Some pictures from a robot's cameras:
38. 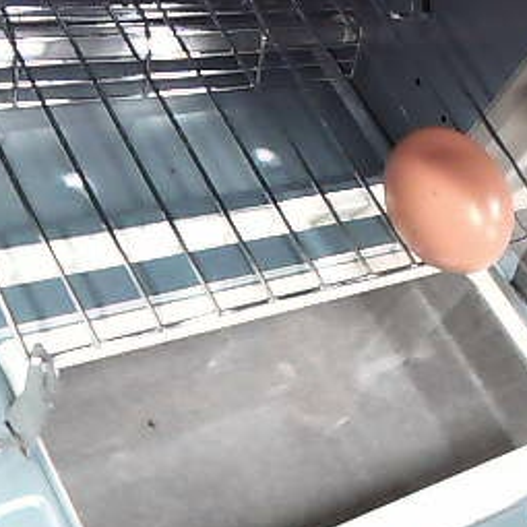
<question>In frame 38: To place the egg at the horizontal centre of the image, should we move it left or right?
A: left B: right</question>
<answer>A: left</answer>
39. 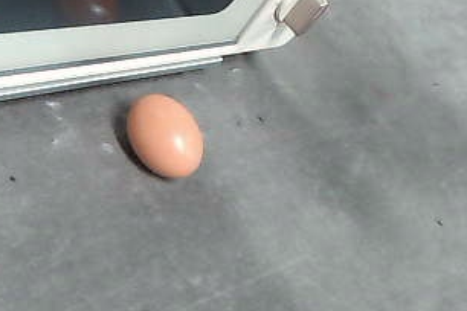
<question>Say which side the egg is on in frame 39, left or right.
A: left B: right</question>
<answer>A: left</answer>
